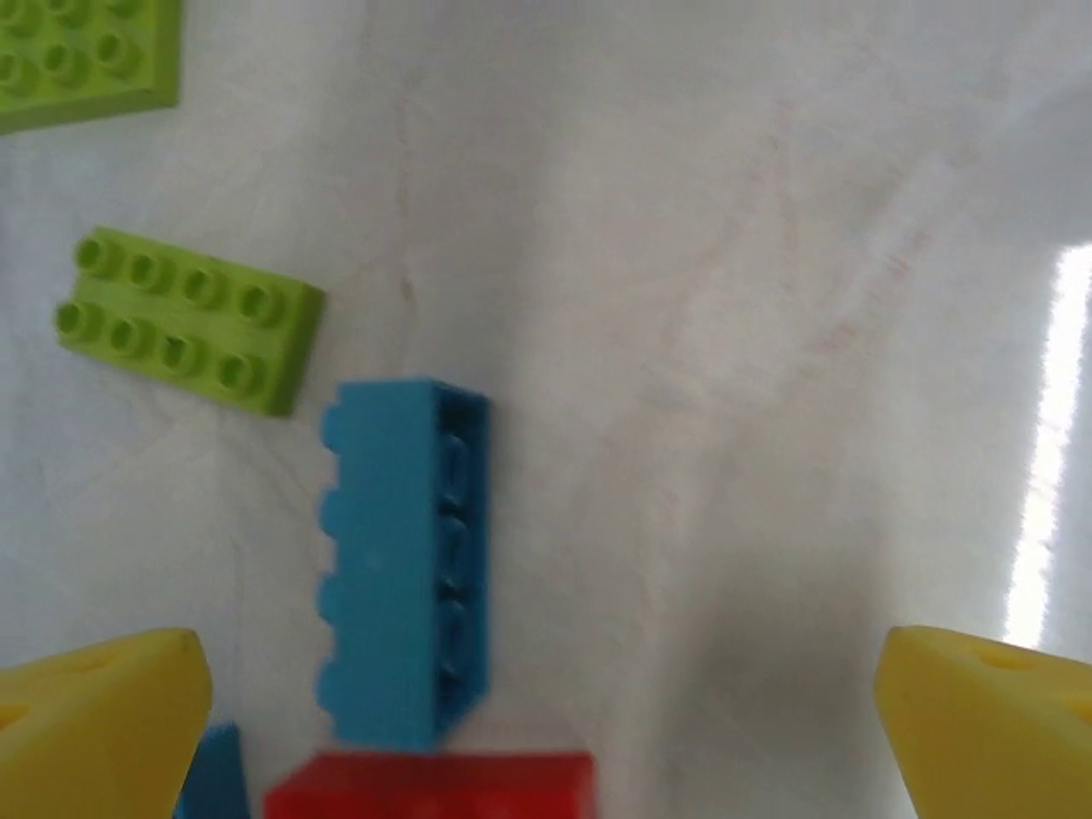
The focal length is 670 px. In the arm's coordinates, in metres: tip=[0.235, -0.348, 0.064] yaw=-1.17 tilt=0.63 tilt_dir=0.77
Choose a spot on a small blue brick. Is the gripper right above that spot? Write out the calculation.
Small blue brick: pixel (215, 777)
Going straight down, the gripper lands at: (596, 610)
Error right in the image ≈ -0.084 m
Error up in the image ≈ -0.038 m
Image right, in the arm's axes = (cos(yaw), sin(yaw)) = (cos(-1.17), sin(-1.17)) = (0.390, -0.921)
Image up, in the arm's axes = (-sin(yaw), cos(yaw)) = (0.921, 0.390)
Move = error right × image right + error up × image up = -0.084 × (0.390, -0.921) + (-0.038) × (0.921, 0.390) = (-0.068, 0.063) m
Target = tip + move = (0.235, -0.348) + (-0.068, 0.063) = (0.167, -0.285) m
Distance to move = √((-0.068)² + 0.063²) = 0.093 m
Lined up (within 0.02 m)? 0.093 ≥ 0.02, so no
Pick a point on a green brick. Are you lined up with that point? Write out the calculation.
Green brick: pixel (188, 319)
Going straight down, the gripper lands at: (596, 610)
Error right in the image ≈ -0.093 m
Error up in the image ≈ 0.064 m
Image right, in the arm's axes = (cos(yaw), sin(yaw)) = (cos(-1.17), sin(-1.17)) = (0.390, -0.921)
Image up, in the arm's axes = (-sin(yaw), cos(yaw)) = (0.921, 0.390)
Move = error right × image right + error up × image up = -0.093 × (0.390, -0.921) + 0.064 × (0.921, 0.390) = (0.023, 0.111) m
Target = tip + move = (0.235, -0.348) + (0.023, 0.111) = (0.258, -0.237) m
Distance to move = √(0.023² + 0.111²) = 0.113 m
Lined up (within 0.02 m)? 0.113 ≥ 0.02, so no
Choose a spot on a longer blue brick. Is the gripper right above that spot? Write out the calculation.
Longer blue brick: pixel (410, 562)
Going straight down, the gripper lands at: (596, 610)
Error right in the image ≈ -0.026 m
Error up in the image ≈ 0.012 m
Image right, in the arm's axes = (cos(yaw), sin(yaw)) = (cos(-1.17), sin(-1.17)) = (0.390, -0.921)
Image up, in the arm's axes = (-sin(yaw), cos(yaw)) = (0.921, 0.390)
Move = error right × image right + error up × image up = -0.026 × (0.390, -0.921) + 0.012 × (0.921, 0.390) = (0.001, 0.029) m
Target = tip + move = (0.235, -0.348) + (0.001, 0.029) = (0.236, -0.319) m
Distance to move = √(0.001² + 0.029²) = 0.029 m
Lined up (within 0.02 m)? 0.029 ≥ 0.02, so no
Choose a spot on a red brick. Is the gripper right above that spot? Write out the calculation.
Red brick: pixel (430, 787)
Going straight down, the gripper lands at: (596, 610)
Error right in the image ≈ -0.030 m
Error up in the image ≈ -0.032 m
Image right, in the arm's axes = (cos(yaw), sin(yaw)) = (cos(-1.17), sin(-1.17)) = (0.390, -0.921)
Image up, in the arm's axes = (-sin(yaw), cos(yaw)) = (0.921, 0.390)
Move = error right × image right + error up × image up = -0.030 × (0.390, -0.921) + (-0.032) × (0.921, 0.390) = (-0.041, 0.015) m
Target = tip + move = (0.235, -0.348) + (-0.041, 0.015) = (0.194, -0.333) m
Distance to move = √((-0.041)² + 0.015²) = 0.044 m
Lined up (within 0.02 m)? 0.044 ≥ 0.02, so no
